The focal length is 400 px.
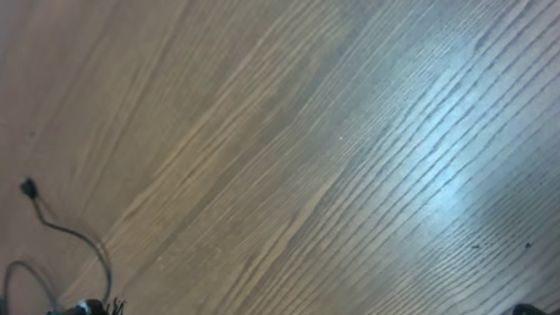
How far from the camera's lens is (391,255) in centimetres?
35.0

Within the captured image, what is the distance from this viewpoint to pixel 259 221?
0.428m

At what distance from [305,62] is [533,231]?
254 millimetres

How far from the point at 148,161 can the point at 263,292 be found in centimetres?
22.4

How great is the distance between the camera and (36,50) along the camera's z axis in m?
0.653

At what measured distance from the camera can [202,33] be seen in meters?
0.471

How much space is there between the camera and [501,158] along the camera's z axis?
0.302 meters

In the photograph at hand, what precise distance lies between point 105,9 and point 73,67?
0.101 meters

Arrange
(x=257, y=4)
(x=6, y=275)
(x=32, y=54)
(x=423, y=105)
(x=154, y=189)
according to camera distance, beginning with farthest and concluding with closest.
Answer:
(x=6, y=275), (x=32, y=54), (x=154, y=189), (x=257, y=4), (x=423, y=105)

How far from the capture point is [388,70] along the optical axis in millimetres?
353

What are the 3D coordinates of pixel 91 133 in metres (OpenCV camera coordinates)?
(-0.262, -0.033, 0.581)

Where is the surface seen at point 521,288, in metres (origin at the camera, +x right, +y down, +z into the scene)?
(0.192, 0.104, 0.293)

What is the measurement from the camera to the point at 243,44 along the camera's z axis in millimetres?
439

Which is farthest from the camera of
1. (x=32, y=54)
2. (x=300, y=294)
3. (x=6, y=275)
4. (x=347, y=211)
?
(x=6, y=275)

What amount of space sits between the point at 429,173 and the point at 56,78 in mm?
558

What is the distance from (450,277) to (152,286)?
1.213 feet

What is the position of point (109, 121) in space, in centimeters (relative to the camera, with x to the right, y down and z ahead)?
(-22.8, -4.8, 56.0)

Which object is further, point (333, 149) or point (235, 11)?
point (235, 11)

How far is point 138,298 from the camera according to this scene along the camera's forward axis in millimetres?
530

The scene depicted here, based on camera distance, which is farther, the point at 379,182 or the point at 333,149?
the point at 333,149

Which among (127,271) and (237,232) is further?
(127,271)

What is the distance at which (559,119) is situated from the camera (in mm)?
282

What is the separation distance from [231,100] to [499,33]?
0.271 meters
